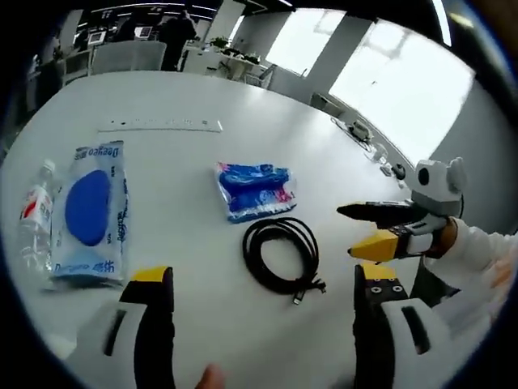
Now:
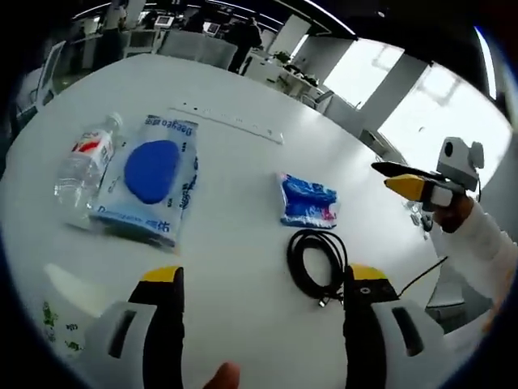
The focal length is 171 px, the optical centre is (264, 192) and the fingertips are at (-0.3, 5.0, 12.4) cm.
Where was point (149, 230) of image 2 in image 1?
[96, 276]
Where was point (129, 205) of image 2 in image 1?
[76, 253]
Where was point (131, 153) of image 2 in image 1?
[67, 196]
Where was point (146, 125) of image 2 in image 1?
[76, 160]
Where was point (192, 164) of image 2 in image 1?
[122, 188]
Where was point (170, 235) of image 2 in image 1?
[115, 275]
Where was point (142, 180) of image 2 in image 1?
[82, 222]
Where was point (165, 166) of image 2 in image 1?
[99, 199]
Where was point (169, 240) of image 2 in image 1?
[115, 280]
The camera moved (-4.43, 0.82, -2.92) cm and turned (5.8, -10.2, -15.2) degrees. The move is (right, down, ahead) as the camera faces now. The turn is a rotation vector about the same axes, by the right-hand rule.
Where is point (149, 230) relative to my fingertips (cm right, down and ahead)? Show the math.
In image 1: (96, 276)
Lens distortion: too large to triangulate
Depth ~ 13.8 cm
Right of the camera ~ -11.3 cm
Down from the camera ~ 3.8 cm
Offset = (right, down, depth) - fingertips = (-11.3, 3.8, 13.8) - (-0.3, 5.0, 12.4) = (-11.0, -1.2, 1.4) cm
Is that point where the fingertips would close? no
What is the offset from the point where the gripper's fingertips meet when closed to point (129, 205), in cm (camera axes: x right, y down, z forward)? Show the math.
In image 1: (76, 253)
Lens distortion: noticeable, but triangulation still works here
Without the rotation = (76, 253) rotated by (-5.8, 10.2, 15.2) degrees = (120, 220)
Disparity in y = 220 - 205 = 15 px
Pixels from centre = 220 - 192 = 28 px
Depth = (focal length * move down - pixels from centre * move ahead) / disparity = (171 * 0.82 - 28 * (-2.92)) / 15 = (140.22 - (-81.76)) / 15 = 221.98 / 15 = 14.8 cm
Right of the camera ~ -15.2 cm
Down from the camera ~ 1.4 cm
Offset = (right, down, depth) - fingertips = (-15.2, 1.4, 14.8) - (-0.3, 5.0, 12.4) = (-14.9, -3.6, 2.4) cm
Is that point where the fingertips would close? no
